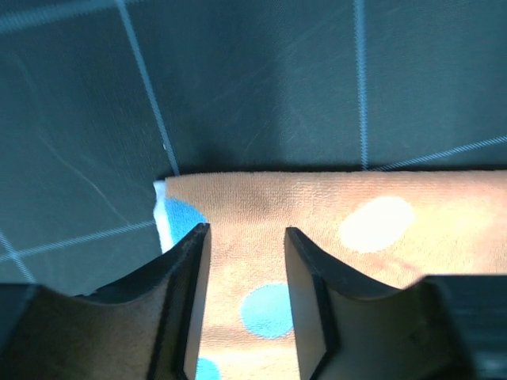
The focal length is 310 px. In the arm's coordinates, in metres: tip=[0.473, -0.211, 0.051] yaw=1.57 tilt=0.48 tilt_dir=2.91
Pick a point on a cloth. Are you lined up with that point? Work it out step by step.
Cloth: pixel (402, 227)
Where the gripper would land: (241, 205)
Gap right in the picture ≈ 0.102 m
Gap up in the picture ≈ -0.022 m
Picture right, in the arm's axes = (cos(yaw), sin(yaw)) = (cos(1.57), sin(1.57)) = (0.001, 1.000)
Picture up, in the arm's axes = (-sin(yaw), cos(yaw)) = (-1.000, 0.001)
Move = gap right · picture right + gap up · picture up = 0.102 · (0.001, 1.000) + (-0.022) · (-1.000, 0.001) = (0.022, 0.102) m
New position = tip + move = (0.473, -0.211) + (0.022, 0.102) = (0.495, -0.109) m
Distance to move = √(0.022² + 0.102²) = 0.104 m
Lined up (within 0.02 m)? 0.104 ≥ 0.02, so no
